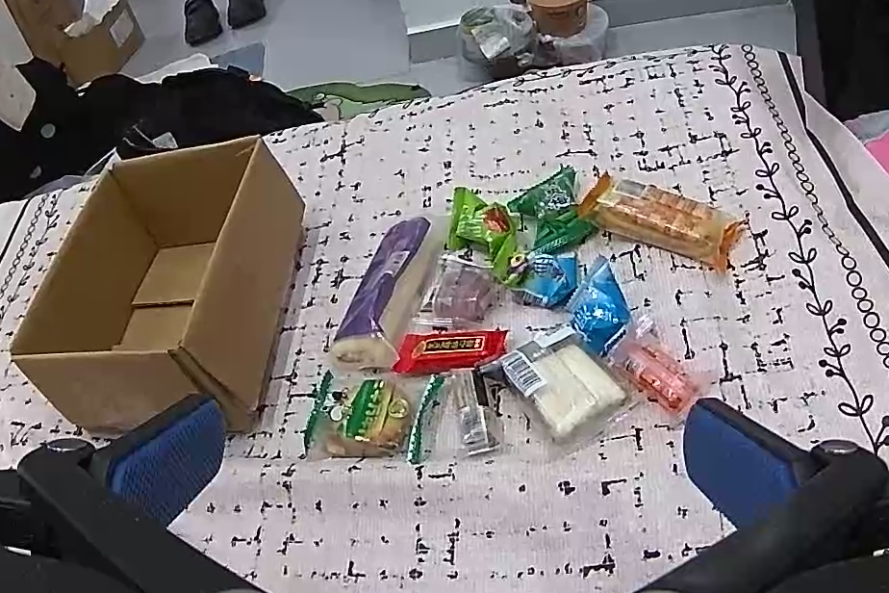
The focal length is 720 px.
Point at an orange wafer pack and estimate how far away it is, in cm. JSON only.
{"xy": [663, 219], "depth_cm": 44.8}
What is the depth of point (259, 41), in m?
1.916
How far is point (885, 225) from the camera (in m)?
0.406
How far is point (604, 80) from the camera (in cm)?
61.5
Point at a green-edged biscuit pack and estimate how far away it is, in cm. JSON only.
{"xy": [367, 418], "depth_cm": 41.3}
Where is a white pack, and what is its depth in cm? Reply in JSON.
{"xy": [561, 377], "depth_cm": 39.2}
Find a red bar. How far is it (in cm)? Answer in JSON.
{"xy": [450, 351], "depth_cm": 43.6}
